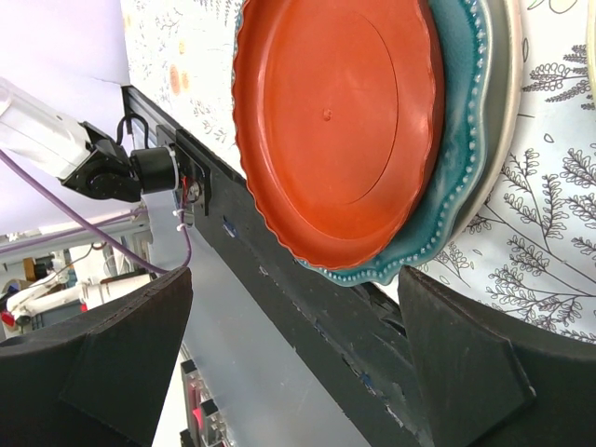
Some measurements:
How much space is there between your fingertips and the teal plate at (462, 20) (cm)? 11.1 centimeters.
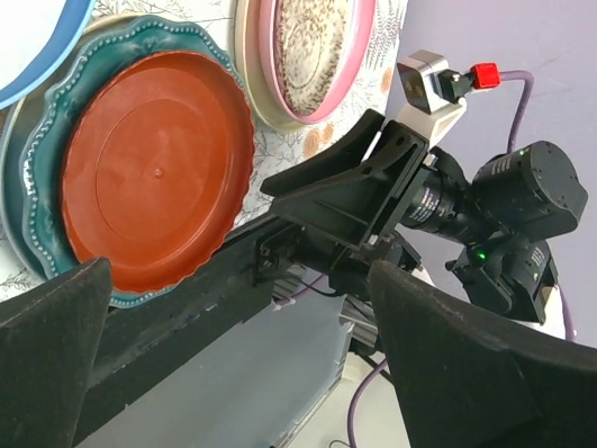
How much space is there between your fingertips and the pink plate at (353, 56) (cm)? 40.4 centimeters.
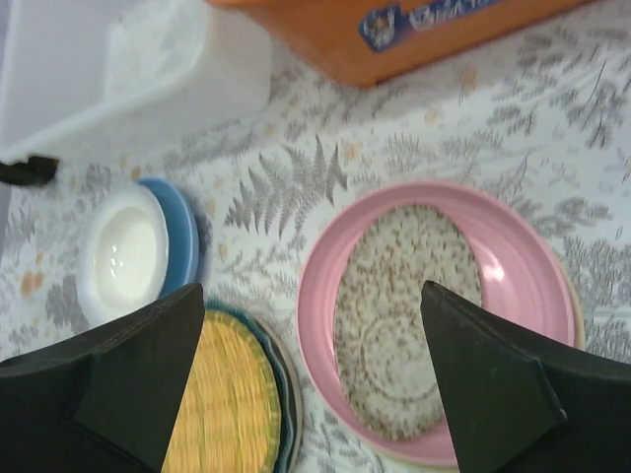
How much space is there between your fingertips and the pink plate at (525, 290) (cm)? 16.9 centimeters.
